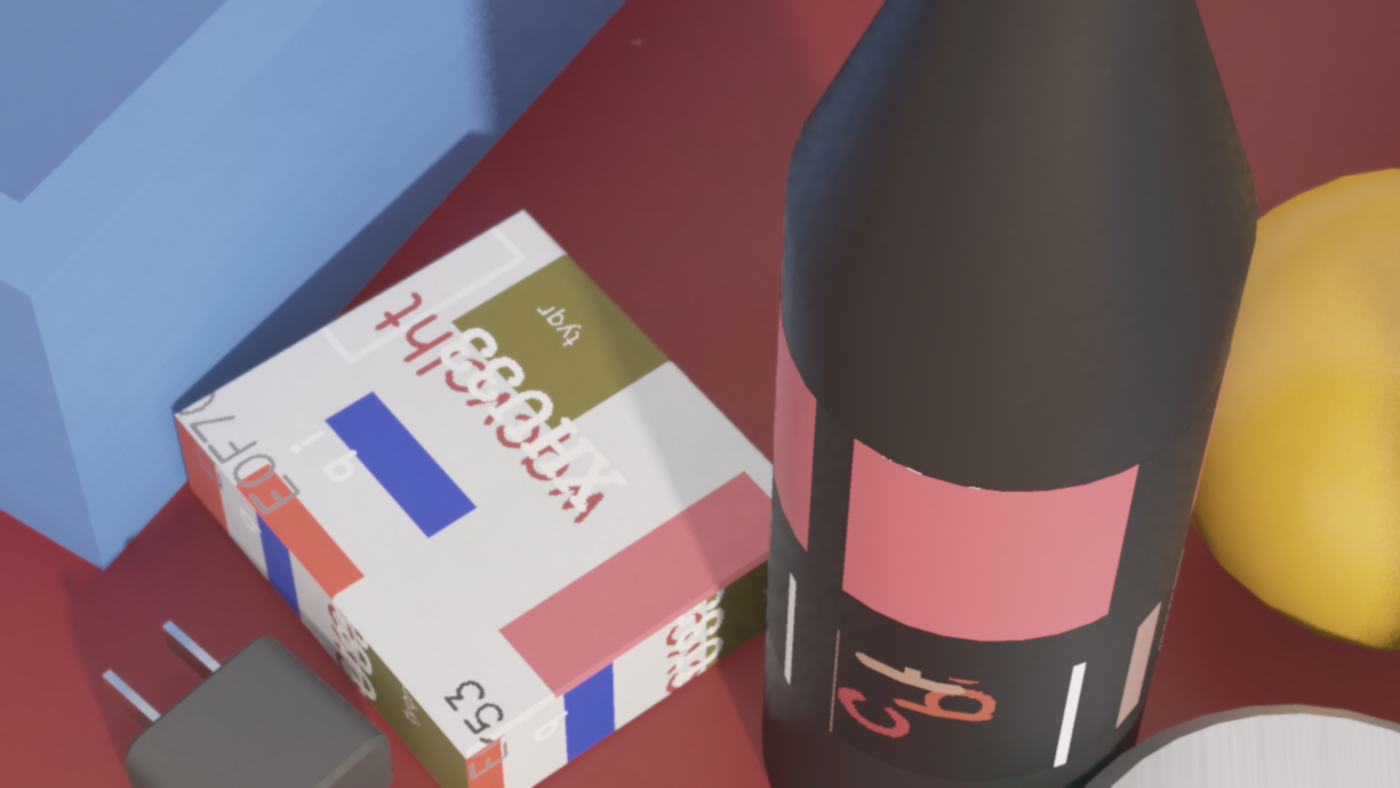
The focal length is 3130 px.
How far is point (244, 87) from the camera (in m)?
0.494
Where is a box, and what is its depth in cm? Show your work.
Pixel: (493, 507)
Edges: (345, 314), (665, 695)
Size in the image = sqrt((665 - 345)**2 + (695 - 314)**2) = 498 px
Actual size ~ 8.6 cm
Distance from the camera = focal length * actual size / size in the image = 3130 * 8.6 / 498 = 54.1 cm
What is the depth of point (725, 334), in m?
0.558
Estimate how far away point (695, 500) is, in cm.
50.9
